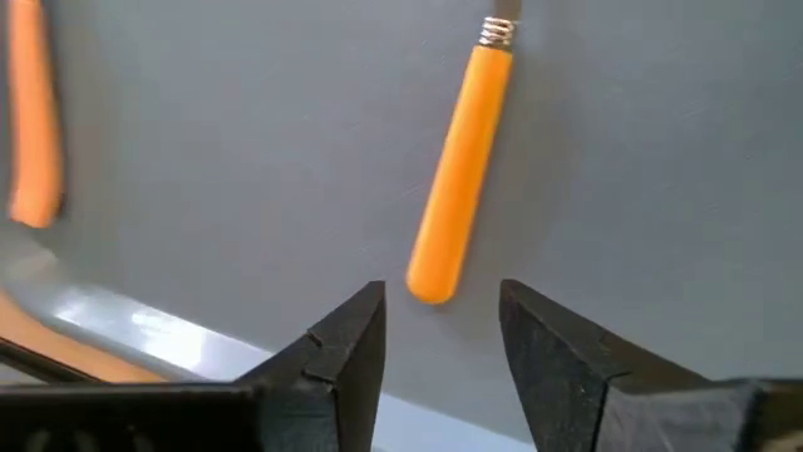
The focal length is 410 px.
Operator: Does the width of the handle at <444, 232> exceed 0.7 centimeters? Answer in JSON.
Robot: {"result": true}
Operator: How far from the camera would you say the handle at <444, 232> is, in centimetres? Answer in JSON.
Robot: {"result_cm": 15.5}
